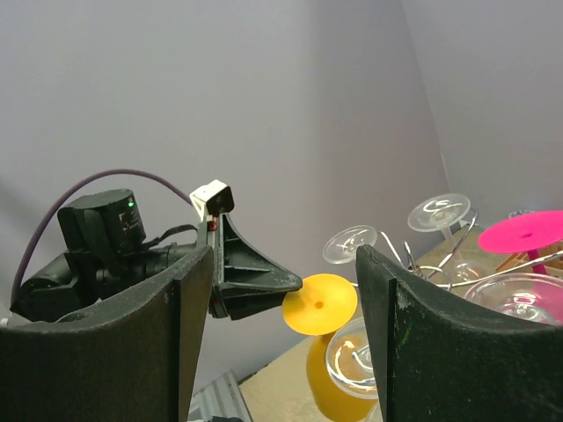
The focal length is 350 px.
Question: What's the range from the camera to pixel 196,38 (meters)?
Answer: Pixel 196,38 lies at roughly 0.662 m from the camera.

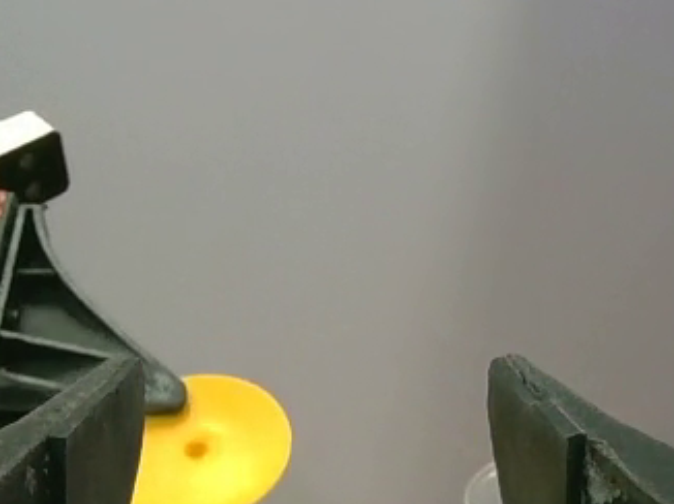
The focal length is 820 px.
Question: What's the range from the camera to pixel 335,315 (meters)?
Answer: Pixel 335,315 lies at roughly 0.754 m from the camera.

